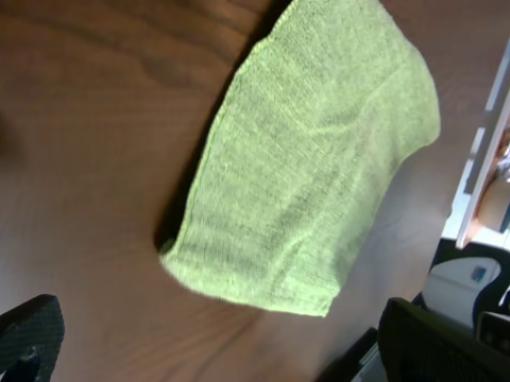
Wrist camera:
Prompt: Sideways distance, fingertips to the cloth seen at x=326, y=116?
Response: Estimate: 8.2 cm right.

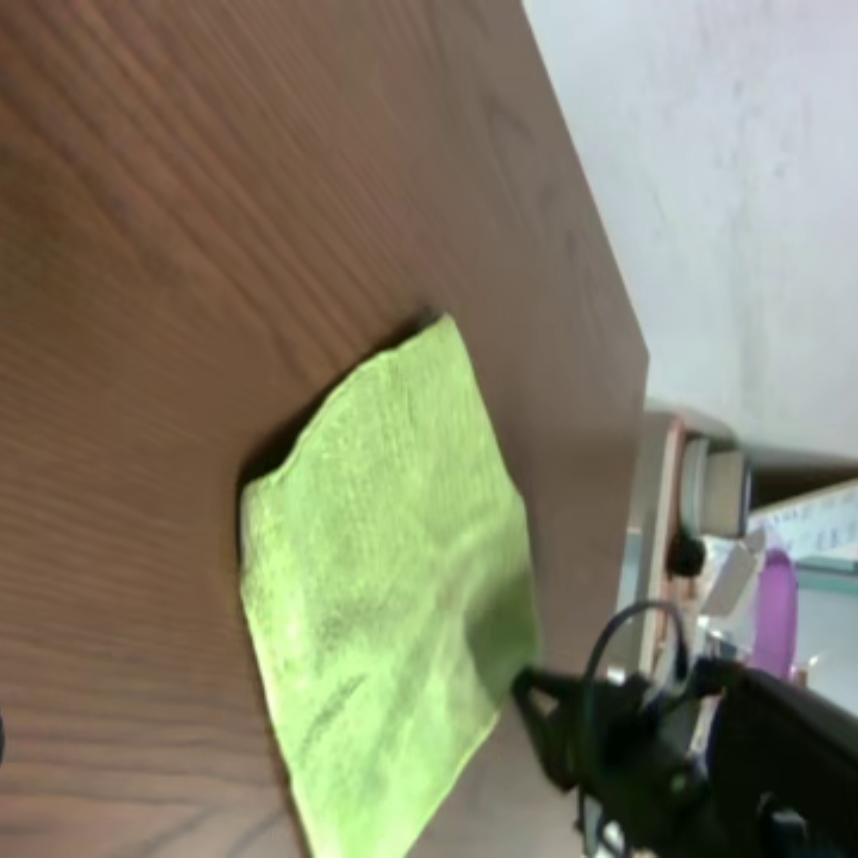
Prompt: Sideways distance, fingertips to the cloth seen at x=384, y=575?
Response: Estimate: 2.0 cm right.

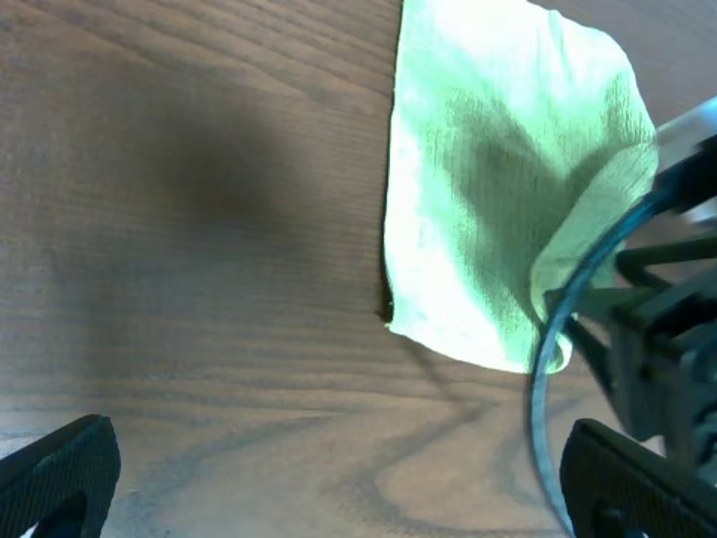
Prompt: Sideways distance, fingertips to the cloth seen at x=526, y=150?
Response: Estimate: 14.2 cm right.

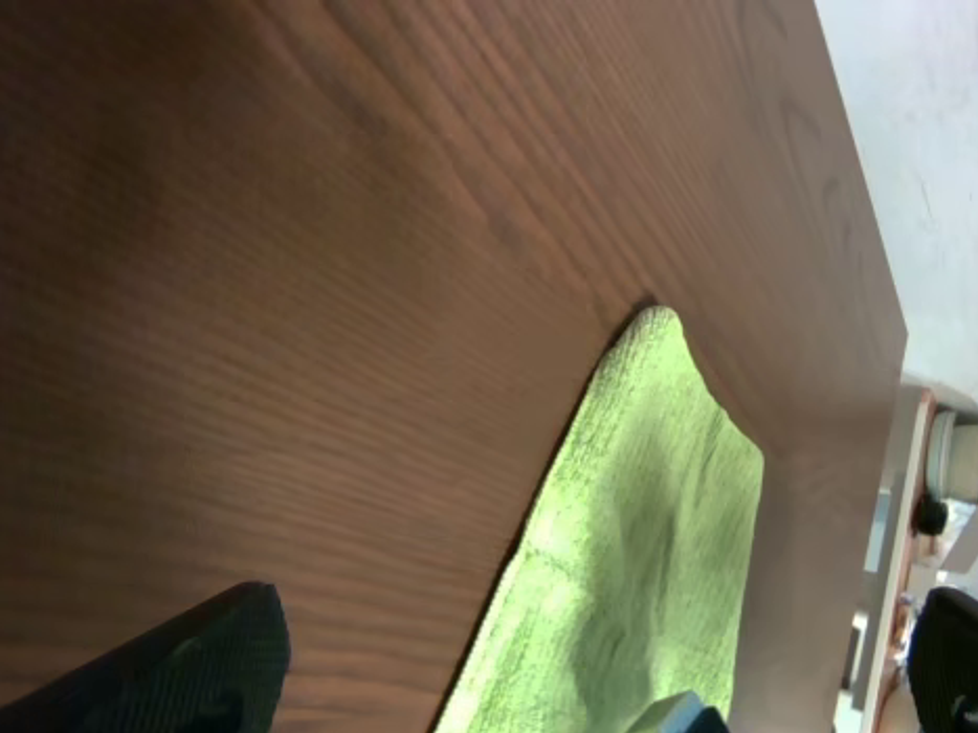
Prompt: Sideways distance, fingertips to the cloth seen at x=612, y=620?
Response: Estimate: 1.2 cm right.

